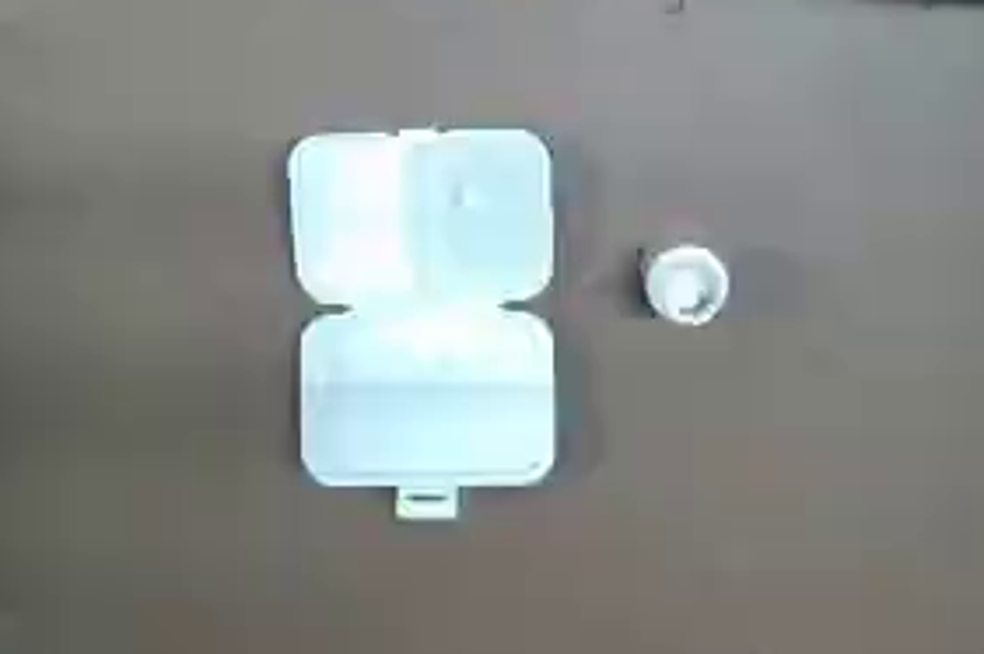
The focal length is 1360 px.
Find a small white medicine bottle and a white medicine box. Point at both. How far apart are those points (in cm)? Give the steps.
Small white medicine bottle: at (684, 288), depth ≈ 55.6 cm
White medicine box: at (425, 309), depth ≈ 58.9 cm
Gap in the image plane ≈ 10.8 cm
Depth gap = 58.9 - 55.6 = 3.3 cm
Total distance = √(gap in the image plane² + depth gap²) = √(10.8² + 3.3²) = 11.3 cm
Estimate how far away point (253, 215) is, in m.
0.60
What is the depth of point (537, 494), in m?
0.61
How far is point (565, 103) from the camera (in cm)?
58.7
